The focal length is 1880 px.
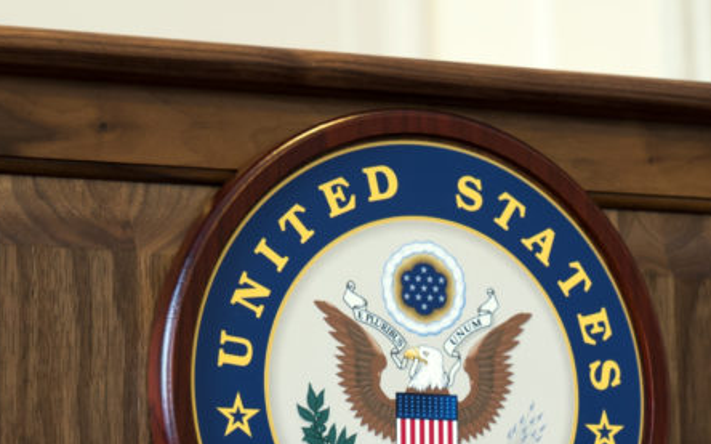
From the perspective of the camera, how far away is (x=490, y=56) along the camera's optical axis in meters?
3.39

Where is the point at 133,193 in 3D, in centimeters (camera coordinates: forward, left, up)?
(120, 14, 2)

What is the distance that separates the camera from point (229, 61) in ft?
3.97

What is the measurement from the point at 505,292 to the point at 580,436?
4.3 inches

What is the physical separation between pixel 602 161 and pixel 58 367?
43 centimetres

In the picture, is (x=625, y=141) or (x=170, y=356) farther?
(x=625, y=141)

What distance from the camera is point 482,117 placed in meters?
1.31

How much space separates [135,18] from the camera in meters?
3.16

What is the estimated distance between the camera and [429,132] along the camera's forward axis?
49.9 inches

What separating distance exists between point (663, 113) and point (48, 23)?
186 centimetres

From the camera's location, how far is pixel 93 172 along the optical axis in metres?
1.19

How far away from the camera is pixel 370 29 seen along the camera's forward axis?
11.0 feet

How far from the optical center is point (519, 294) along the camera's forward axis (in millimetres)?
1274

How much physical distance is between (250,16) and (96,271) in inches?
83.5

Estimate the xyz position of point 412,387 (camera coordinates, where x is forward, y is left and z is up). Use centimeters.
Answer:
(123, -4, -11)

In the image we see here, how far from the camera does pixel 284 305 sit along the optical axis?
3.96 ft

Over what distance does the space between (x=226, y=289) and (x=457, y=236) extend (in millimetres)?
171

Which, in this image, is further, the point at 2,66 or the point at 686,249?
the point at 686,249

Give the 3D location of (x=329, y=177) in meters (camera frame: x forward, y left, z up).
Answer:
(1.23, 0.02, 0.03)

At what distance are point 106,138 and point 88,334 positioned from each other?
0.13 metres
